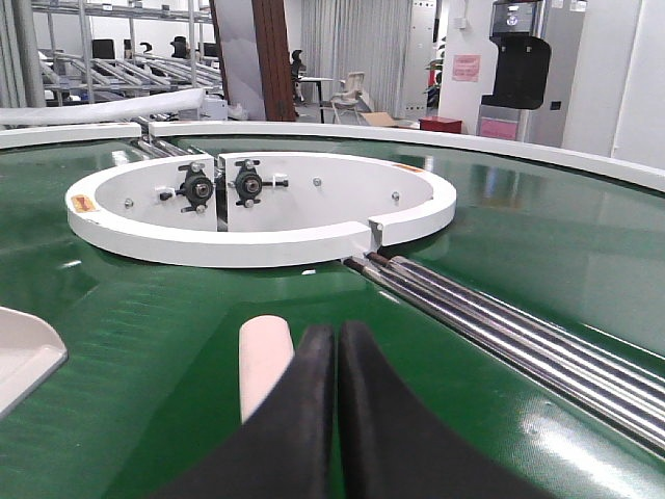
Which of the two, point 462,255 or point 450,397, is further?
point 462,255

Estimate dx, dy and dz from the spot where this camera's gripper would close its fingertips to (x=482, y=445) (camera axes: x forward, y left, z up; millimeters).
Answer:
(240, -104, -118)

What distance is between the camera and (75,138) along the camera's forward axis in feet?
4.562

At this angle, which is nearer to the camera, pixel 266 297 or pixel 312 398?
pixel 312 398

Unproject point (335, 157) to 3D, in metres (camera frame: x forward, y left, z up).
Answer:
(1.152, -0.006, 0.169)

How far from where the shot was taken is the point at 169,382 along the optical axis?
0.415 metres

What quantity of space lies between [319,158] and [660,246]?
671mm

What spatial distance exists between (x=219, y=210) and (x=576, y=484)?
0.916 meters

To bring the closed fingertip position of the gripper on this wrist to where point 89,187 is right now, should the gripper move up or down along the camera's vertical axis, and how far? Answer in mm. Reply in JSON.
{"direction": "up", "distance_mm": 102}

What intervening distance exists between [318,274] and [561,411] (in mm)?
310

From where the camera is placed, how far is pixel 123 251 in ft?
2.100

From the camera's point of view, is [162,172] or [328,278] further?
[162,172]

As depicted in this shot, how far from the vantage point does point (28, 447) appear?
0.343 m

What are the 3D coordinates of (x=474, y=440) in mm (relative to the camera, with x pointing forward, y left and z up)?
(364, -100, -146)

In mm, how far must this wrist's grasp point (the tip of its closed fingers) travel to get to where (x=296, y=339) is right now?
372

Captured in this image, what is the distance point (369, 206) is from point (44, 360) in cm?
76.7

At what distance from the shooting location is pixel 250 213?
1159 mm

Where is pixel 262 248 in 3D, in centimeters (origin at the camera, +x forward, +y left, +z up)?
(61.6, 8.4, -1.9)

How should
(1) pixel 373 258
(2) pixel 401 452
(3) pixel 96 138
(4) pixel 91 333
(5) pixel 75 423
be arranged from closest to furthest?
(2) pixel 401 452, (5) pixel 75 423, (4) pixel 91 333, (1) pixel 373 258, (3) pixel 96 138

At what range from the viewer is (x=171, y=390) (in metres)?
0.405

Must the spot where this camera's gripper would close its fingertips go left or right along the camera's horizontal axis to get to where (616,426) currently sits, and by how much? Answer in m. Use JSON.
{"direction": "right", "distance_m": 0.210}

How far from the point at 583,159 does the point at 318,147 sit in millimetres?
715

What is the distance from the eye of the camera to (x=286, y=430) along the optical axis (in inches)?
2.92

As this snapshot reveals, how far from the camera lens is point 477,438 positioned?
36.7 centimetres

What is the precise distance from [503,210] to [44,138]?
1.142 metres

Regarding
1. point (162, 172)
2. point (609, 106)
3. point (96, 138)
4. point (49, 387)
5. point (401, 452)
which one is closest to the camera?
point (401, 452)

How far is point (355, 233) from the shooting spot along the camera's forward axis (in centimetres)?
66.1
